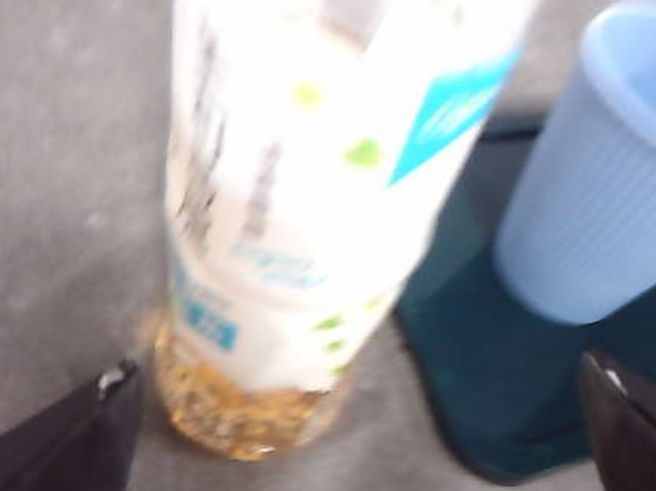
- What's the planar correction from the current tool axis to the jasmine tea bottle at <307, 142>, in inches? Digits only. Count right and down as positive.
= [-0.4, -1.6]
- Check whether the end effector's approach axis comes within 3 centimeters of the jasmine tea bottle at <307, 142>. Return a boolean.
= false
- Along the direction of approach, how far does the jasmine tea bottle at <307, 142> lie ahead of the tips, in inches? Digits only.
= 0.3
